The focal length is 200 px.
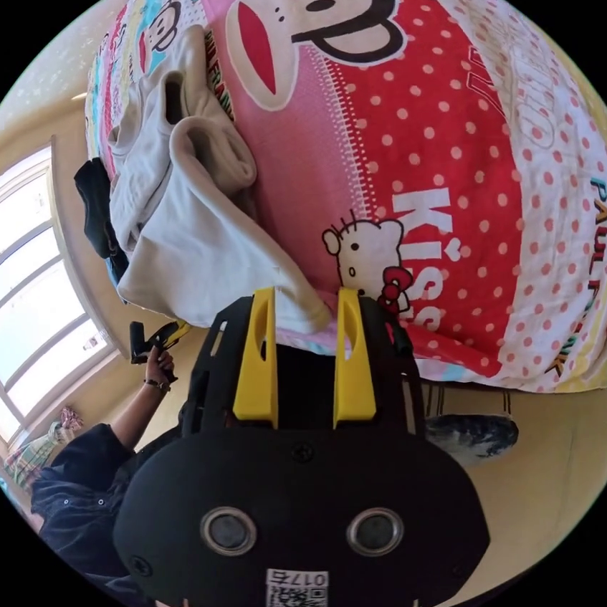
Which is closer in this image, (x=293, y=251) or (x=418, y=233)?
(x=418, y=233)

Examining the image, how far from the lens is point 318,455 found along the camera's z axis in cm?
4.5

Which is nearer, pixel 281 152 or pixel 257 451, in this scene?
pixel 257 451

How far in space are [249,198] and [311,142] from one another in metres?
0.069

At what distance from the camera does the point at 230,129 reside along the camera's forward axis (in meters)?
0.110

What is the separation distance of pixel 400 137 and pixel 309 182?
0.206ft

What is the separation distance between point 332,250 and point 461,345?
11.0 cm

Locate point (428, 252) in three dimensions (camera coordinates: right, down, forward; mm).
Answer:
(71, -28, 99)

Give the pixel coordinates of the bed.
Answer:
(459, 126)

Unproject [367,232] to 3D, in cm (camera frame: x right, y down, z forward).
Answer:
(3.9, -4.3, 11.3)

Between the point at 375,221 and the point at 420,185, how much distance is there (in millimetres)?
33

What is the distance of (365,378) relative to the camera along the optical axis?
0.230ft

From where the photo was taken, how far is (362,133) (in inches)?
3.31

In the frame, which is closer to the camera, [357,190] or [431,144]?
[431,144]

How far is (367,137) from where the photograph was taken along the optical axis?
0.084 meters

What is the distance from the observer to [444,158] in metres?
0.070

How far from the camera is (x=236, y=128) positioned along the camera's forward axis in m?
0.118

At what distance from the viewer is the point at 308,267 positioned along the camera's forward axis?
0.149 m
